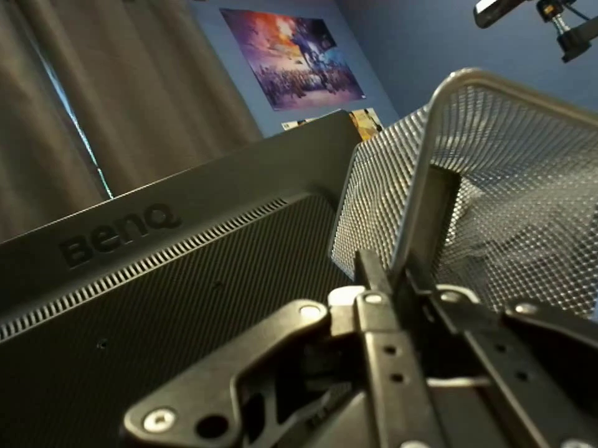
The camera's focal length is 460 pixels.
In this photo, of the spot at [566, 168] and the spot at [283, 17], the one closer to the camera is the spot at [566, 168].
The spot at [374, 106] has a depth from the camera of 302 centimeters.
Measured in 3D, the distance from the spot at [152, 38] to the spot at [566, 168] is 194 centimeters.
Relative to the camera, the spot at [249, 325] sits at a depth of 39 centimeters.
